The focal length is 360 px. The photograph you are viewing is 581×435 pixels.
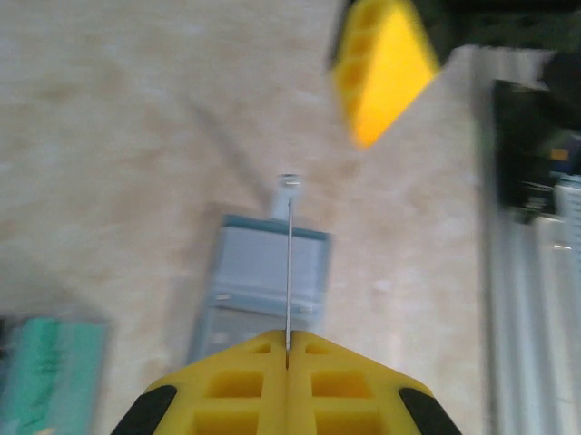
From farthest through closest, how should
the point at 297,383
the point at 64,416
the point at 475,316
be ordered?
the point at 475,316
the point at 64,416
the point at 297,383

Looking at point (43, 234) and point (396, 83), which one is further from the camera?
point (43, 234)

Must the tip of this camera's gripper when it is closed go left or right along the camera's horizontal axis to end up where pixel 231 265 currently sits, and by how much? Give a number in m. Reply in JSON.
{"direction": "left", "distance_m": 0.048}

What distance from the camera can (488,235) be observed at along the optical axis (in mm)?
379

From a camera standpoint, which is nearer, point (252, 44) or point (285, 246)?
point (285, 246)

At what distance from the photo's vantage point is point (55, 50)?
0.411 m

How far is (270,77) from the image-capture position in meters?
0.436

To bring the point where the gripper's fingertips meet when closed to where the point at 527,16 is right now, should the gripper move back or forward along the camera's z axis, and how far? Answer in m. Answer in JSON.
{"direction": "forward", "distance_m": 0.050}

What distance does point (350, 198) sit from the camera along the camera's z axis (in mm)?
377

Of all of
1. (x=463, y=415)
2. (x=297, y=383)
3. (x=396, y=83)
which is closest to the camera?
(x=297, y=383)

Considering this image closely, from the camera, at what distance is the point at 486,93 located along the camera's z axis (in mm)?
472

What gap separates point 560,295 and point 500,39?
31.4 centimetres

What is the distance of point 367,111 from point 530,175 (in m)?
0.347

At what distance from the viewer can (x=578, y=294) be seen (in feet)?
1.188

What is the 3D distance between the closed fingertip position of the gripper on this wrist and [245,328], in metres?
0.213

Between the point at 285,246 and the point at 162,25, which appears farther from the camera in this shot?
the point at 162,25

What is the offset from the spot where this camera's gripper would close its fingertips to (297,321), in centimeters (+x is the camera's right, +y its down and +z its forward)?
(1.0, 5.2, 21.1)

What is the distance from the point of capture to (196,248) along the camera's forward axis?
33.2 cm

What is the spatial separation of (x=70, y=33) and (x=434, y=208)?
0.471 meters

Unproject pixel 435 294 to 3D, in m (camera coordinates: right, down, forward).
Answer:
(0.145, 0.072, 0.343)

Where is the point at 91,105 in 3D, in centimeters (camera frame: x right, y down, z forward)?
(-21.0, -12.5, 38.4)

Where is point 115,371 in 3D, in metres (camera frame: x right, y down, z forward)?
(-0.134, 0.120, 0.281)

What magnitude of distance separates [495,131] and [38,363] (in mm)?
519

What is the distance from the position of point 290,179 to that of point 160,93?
0.196m

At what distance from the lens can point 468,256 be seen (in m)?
0.366

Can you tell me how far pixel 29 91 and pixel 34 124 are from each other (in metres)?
0.048

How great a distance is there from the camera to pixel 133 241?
32.8 centimetres
